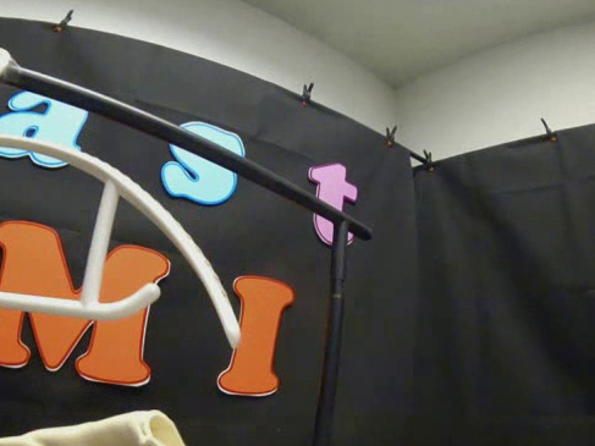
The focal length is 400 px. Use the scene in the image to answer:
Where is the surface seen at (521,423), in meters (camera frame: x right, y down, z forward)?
(0.677, 0.592, 0.851)

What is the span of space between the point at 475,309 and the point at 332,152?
2.398 ft

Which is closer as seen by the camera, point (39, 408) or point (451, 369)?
point (39, 408)

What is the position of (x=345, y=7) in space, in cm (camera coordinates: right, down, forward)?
(32.6, -144.7, 196.5)

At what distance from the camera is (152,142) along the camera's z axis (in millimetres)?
912

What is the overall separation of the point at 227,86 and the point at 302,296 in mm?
728

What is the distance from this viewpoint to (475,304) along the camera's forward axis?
1145 millimetres

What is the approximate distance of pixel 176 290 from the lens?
85.0 cm

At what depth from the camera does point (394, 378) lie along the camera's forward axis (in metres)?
1.14

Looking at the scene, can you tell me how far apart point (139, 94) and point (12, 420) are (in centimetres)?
94.8

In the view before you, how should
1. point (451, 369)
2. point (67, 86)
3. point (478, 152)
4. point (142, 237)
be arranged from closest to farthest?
point (67, 86)
point (142, 237)
point (451, 369)
point (478, 152)

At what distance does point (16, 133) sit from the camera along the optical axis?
2.348ft

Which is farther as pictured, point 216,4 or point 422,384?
point 216,4

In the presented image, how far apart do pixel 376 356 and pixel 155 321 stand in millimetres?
689

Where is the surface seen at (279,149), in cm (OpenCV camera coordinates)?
(-4.9, -24.7, 114.0)

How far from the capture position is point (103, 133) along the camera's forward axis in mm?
840

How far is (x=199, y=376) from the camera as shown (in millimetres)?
809

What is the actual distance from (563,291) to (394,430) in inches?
29.15

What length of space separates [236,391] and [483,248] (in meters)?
0.93

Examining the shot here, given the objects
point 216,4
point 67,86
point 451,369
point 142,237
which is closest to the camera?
point 67,86

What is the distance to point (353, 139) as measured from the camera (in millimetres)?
1353

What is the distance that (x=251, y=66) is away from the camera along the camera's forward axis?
6.076 feet

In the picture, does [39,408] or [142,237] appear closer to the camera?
[39,408]
